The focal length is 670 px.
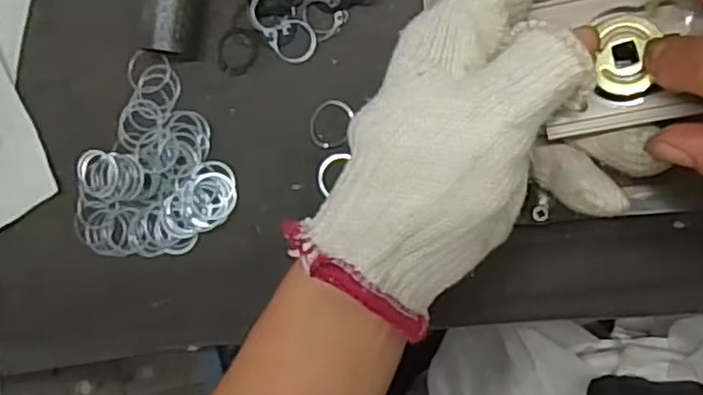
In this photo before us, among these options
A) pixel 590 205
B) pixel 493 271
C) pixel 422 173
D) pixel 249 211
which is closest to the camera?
pixel 422 173

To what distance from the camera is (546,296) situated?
30.1 cm

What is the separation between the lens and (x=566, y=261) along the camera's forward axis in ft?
0.96

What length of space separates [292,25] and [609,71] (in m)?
0.16

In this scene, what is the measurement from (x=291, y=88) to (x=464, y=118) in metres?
0.15

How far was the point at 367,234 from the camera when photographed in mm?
213

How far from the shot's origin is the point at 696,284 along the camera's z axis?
0.914 feet

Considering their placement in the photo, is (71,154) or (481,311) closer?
(481,311)

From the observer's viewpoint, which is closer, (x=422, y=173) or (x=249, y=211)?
(x=422, y=173)

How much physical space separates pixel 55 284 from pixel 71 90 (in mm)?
98

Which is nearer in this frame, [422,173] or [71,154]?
[422,173]

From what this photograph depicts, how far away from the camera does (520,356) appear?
1.212ft

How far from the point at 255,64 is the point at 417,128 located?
0.502 feet

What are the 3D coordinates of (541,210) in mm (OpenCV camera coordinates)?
(82, 5, 279)

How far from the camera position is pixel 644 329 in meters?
0.39

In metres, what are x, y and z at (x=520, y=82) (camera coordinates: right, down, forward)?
(0.053, -0.036, 0.200)

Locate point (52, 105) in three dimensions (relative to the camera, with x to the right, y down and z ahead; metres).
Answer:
(-0.150, -0.048, 0.363)

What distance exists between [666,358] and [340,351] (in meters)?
0.20

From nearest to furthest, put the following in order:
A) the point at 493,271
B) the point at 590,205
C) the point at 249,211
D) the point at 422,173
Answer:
the point at 422,173
the point at 590,205
the point at 493,271
the point at 249,211

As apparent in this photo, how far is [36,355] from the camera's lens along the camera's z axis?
37.4 centimetres

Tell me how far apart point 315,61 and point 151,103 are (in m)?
0.09

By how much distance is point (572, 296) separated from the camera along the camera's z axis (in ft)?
0.98

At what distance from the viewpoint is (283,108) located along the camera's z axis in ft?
1.09
